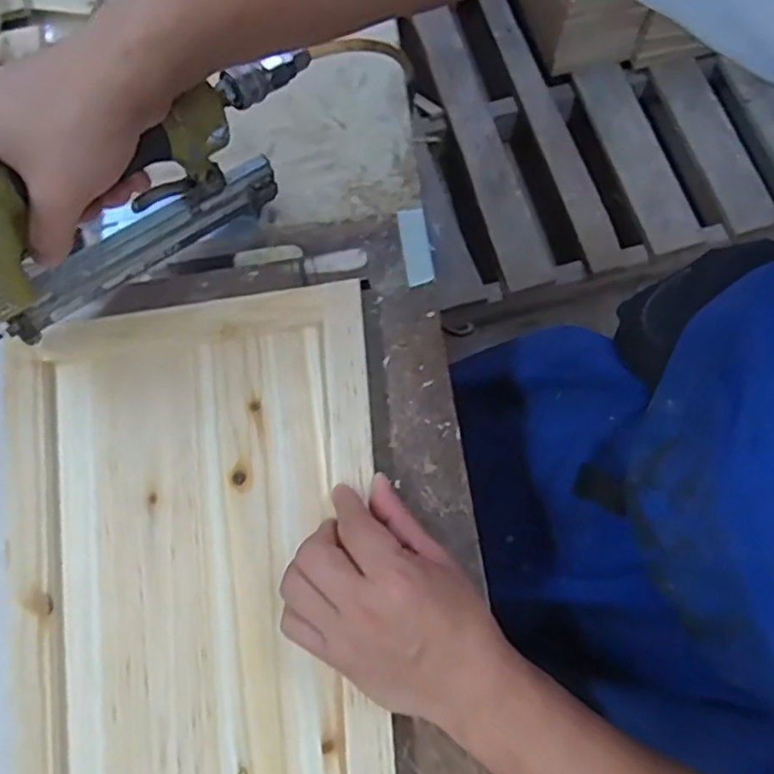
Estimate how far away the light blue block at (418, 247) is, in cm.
48.0
